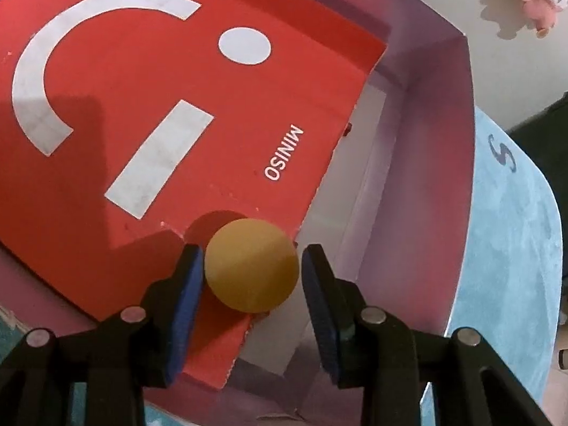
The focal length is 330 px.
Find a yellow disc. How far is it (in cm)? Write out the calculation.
Location: (251, 264)
Edges: (251, 218), (251, 314)
Size in the image = 314 − 218 = 96 px
Actual size ≈ 3.8 cm
Depth = focal length × actual size ÷ size in the image = 330 × 3.8 ÷ 96 = 13.1 cm
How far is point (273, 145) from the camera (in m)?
0.17
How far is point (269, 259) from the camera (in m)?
0.12
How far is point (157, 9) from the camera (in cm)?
19.0
